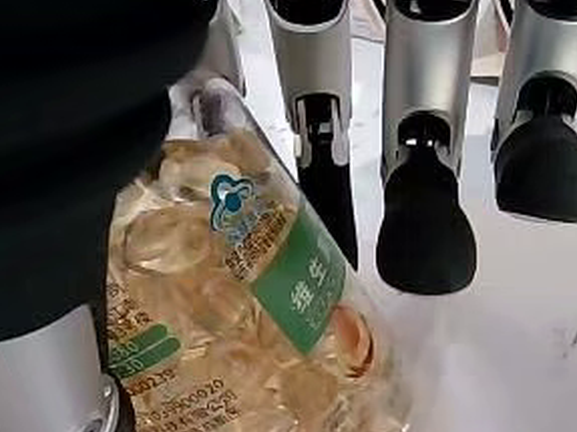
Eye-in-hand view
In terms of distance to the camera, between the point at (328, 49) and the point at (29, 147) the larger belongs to the point at (328, 49).
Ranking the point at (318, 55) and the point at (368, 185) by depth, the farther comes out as the point at (368, 185).
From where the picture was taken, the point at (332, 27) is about 12 cm away.
